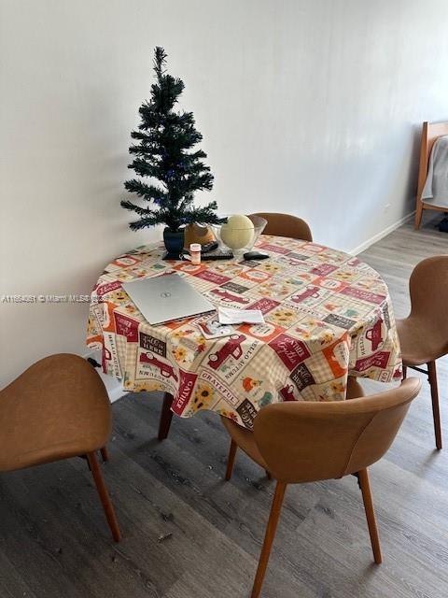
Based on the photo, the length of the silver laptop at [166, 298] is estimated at 1 foot.
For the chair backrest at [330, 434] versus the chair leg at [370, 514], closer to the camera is the chair backrest.
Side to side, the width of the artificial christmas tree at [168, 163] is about 1 foot.
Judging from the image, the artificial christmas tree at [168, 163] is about 3 feet long.
